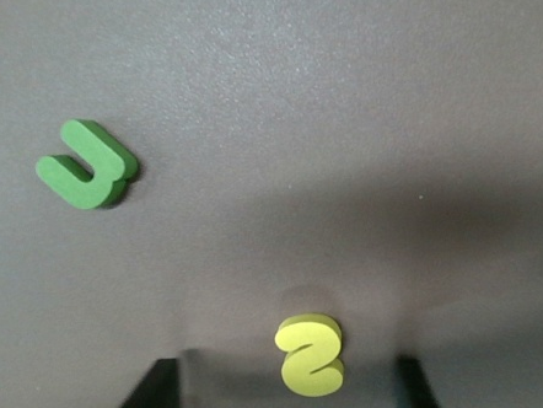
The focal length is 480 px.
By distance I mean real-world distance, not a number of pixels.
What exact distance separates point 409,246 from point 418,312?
21mm

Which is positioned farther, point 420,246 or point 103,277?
point 103,277

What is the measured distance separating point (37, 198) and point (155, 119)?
5.0 centimetres

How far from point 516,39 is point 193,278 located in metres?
0.12

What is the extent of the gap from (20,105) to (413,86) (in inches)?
4.96

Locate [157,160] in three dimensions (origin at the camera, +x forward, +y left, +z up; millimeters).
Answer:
(156, 36, 14)

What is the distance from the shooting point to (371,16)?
136 millimetres

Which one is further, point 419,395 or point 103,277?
point 103,277

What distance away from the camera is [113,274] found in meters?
0.17

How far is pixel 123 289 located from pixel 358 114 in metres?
0.10

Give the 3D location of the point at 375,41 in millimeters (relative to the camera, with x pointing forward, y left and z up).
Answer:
(137, -31, 48)

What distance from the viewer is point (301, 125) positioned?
14.5cm

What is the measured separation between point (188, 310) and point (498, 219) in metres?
0.10

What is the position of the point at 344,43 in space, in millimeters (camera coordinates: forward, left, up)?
(139, -22, 47)

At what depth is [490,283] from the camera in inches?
5.52

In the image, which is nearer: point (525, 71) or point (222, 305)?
point (525, 71)

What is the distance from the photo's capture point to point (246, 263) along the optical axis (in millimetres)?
155

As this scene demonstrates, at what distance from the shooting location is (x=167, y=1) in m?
0.15

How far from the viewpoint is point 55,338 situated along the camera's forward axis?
0.17 meters

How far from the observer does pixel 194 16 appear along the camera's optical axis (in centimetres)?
14.6

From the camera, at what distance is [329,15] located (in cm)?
13.8
